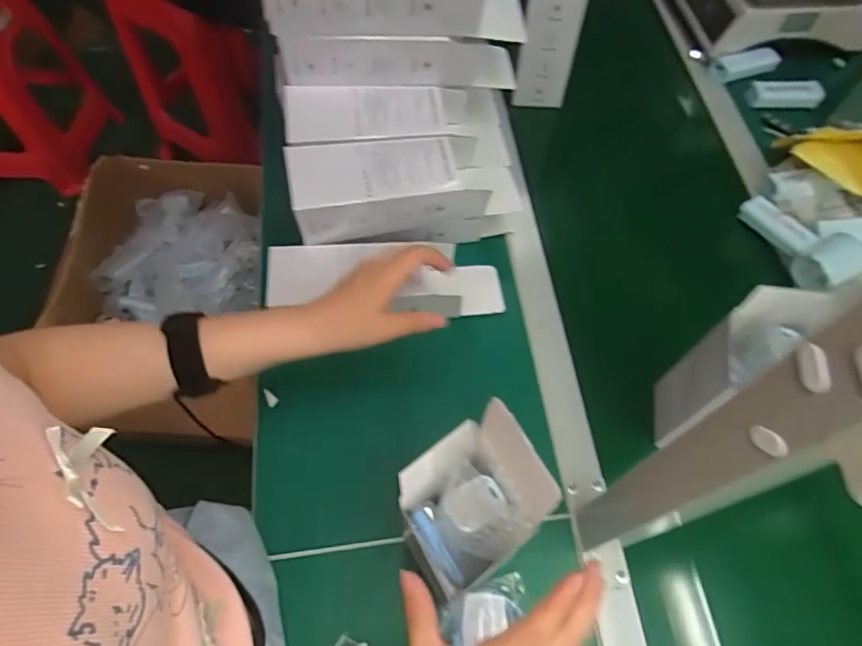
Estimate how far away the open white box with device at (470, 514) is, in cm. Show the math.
Edge pixels: (411, 553), (537, 452)
True span ≈ 10.3 cm
Apparent span = √((537 − 411)² + (553 − 452)²) = 161 px
Focal length ≈ 540 px
Distance = focal length × true span / apparent span = 540 × 10.3 / 161 = 34.5 cm
